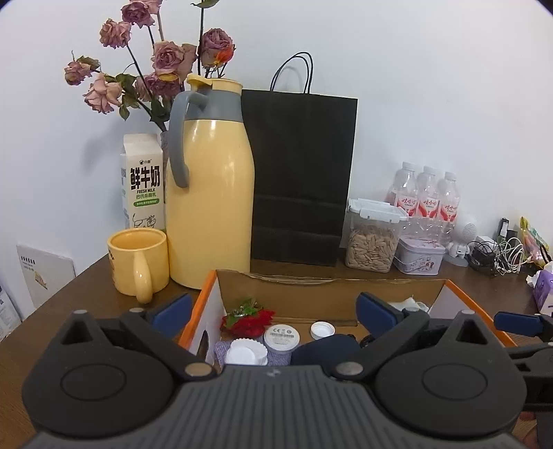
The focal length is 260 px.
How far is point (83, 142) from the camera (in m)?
0.57
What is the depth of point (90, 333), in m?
0.07
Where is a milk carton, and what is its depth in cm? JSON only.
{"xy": [143, 183], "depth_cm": 42.3}
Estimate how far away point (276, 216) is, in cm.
49.6
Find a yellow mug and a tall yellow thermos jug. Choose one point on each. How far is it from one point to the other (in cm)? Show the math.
Yellow mug: pixel (138, 261), depth: about 30.3 cm
Tall yellow thermos jug: pixel (211, 193), depth: about 34.2 cm
Difference across the image: about 12.8 cm
Depth difference = 34.2 - 30.3 = 3.9 cm
Distance = sqrt(difference across the image^2 + depth difference^2) = sqrt(12.8^2 + 3.9^2) = 13.4 cm
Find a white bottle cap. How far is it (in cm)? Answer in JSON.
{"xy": [322, 330], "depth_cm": 30.0}
